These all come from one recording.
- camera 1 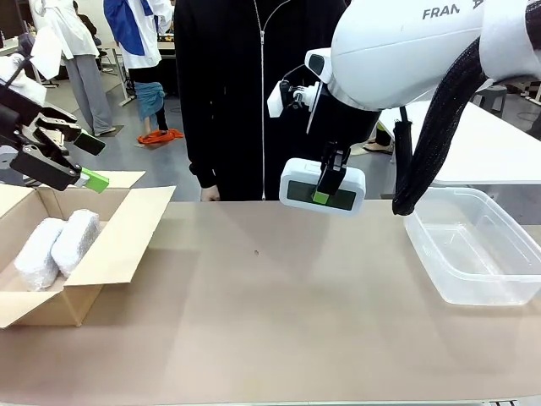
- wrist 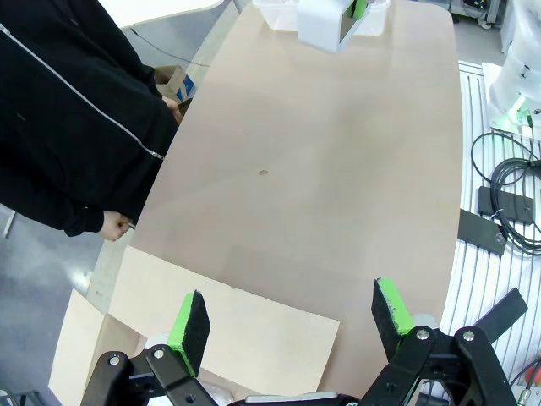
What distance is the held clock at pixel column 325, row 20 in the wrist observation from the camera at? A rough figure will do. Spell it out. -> Two hundred sixty-six millimetres
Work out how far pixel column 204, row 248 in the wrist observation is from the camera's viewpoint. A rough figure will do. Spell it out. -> Five hundred forty-seven millimetres
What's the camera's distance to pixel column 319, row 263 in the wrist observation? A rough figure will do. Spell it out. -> Four hundred eighty millimetres
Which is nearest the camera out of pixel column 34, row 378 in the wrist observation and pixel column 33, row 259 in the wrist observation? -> Pixel column 34, row 378 in the wrist observation
